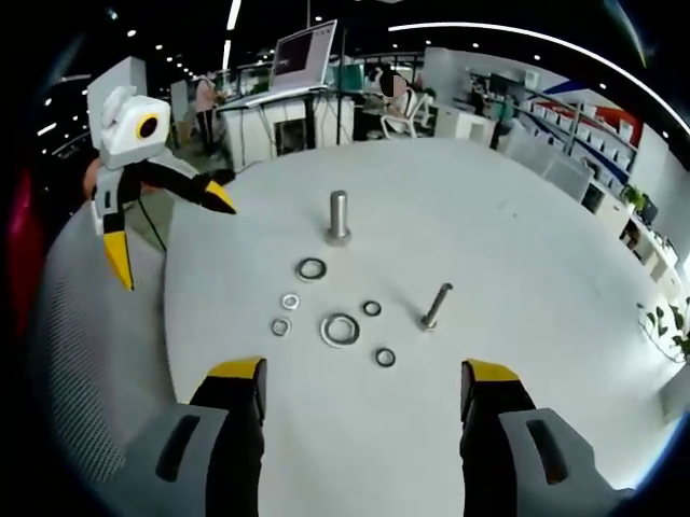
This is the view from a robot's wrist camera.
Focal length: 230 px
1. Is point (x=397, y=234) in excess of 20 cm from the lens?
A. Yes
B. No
A
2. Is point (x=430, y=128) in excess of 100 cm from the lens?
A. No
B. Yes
B
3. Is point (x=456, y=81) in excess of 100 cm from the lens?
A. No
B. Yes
B
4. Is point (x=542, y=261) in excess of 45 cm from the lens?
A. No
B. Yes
A
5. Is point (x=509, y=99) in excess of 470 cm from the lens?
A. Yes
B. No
B
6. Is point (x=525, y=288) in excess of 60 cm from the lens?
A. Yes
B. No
B
